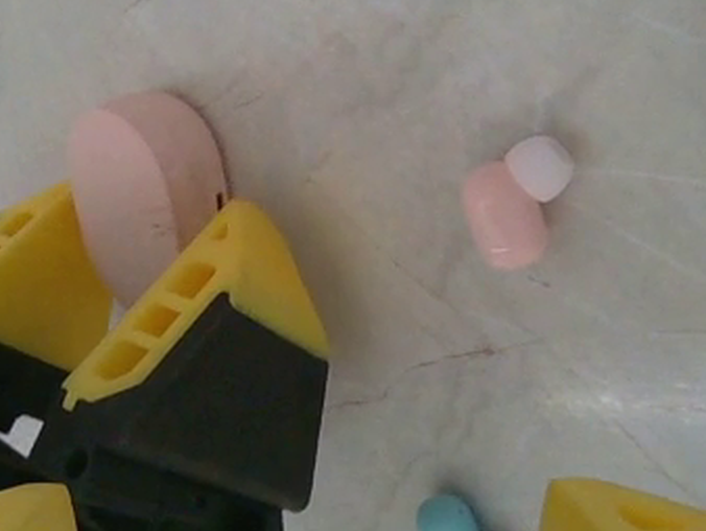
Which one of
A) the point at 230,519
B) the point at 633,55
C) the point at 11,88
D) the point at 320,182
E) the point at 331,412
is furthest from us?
the point at 11,88

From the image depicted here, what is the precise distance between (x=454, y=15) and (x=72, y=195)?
0.400 feet

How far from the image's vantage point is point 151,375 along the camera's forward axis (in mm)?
156

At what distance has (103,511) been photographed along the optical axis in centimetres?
15.0

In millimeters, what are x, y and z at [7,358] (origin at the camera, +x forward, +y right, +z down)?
(214, -92, 25)

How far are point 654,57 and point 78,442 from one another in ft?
0.404

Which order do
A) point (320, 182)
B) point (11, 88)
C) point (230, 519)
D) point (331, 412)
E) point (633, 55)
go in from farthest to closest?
point (11, 88) > point (331, 412) > point (320, 182) > point (230, 519) > point (633, 55)

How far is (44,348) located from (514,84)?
0.146 metres

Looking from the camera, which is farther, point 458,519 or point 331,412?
point 331,412

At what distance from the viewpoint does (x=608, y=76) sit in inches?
5.82

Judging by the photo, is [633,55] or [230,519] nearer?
[633,55]

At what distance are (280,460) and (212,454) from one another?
19 mm

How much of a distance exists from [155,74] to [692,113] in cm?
13.5

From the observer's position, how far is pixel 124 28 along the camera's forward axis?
0.216 metres

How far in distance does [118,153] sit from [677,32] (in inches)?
5.12

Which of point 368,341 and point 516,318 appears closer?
point 516,318

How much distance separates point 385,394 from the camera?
21.4 centimetres

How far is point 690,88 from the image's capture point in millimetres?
141

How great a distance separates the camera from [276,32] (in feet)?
0.610

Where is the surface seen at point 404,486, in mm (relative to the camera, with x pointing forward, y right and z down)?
(224, 13, 59)

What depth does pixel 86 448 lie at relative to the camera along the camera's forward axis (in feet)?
0.485

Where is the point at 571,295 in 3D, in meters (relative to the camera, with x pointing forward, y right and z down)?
(0.171, 0.044, 0.006)

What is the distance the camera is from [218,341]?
163mm
